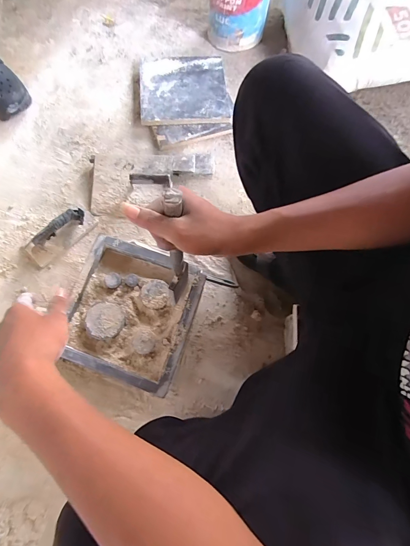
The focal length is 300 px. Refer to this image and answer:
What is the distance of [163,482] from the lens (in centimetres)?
22.1

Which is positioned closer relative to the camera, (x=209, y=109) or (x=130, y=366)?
(x=130, y=366)

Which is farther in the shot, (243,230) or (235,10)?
(235,10)

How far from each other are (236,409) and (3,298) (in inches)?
23.47

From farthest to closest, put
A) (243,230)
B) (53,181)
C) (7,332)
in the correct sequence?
(53,181)
(243,230)
(7,332)

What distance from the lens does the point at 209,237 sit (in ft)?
1.042

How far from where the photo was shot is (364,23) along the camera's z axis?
74.0 cm

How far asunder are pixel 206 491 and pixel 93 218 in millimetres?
644

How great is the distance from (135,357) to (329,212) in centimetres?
40.5

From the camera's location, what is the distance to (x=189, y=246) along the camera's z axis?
0.313 metres

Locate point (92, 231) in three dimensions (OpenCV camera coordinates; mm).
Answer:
(-285, -105, 728)

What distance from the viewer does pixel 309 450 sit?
1.097ft

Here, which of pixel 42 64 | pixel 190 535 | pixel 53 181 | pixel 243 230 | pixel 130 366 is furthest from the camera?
pixel 42 64

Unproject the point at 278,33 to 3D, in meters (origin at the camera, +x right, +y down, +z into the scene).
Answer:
(0.237, -0.790, 0.997)

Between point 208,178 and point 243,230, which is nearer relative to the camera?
point 243,230

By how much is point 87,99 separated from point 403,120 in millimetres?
892

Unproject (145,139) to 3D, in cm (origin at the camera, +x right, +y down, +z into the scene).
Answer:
(-16.5, -36.7, 79.6)

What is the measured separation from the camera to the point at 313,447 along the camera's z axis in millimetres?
340

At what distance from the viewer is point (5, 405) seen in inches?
8.89

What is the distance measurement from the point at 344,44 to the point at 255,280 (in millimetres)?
621

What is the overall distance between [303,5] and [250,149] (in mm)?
668

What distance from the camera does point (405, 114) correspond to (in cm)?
89.9

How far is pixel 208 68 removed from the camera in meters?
0.856
